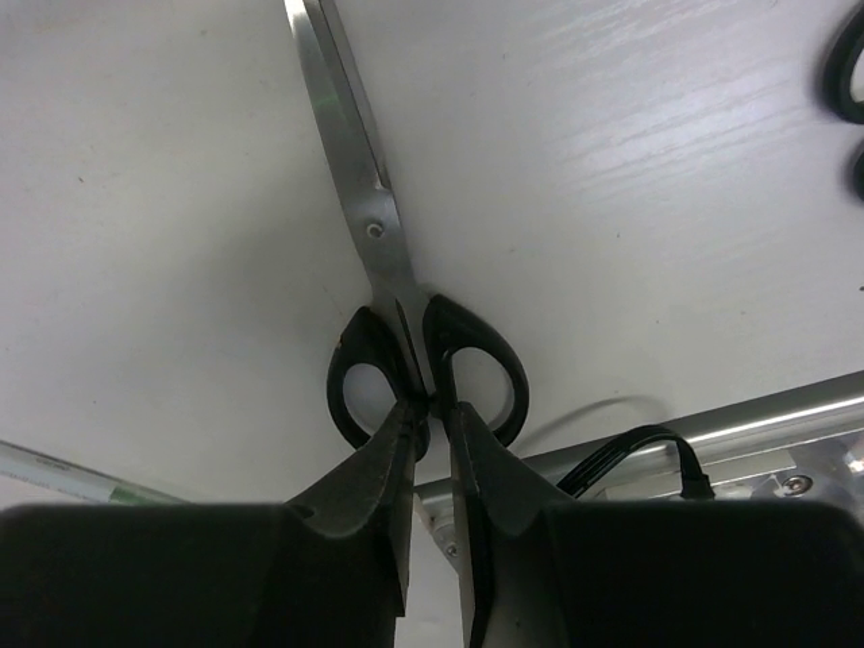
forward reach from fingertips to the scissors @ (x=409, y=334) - 0.014 m
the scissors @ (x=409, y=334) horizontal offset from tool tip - left: 0.006 m
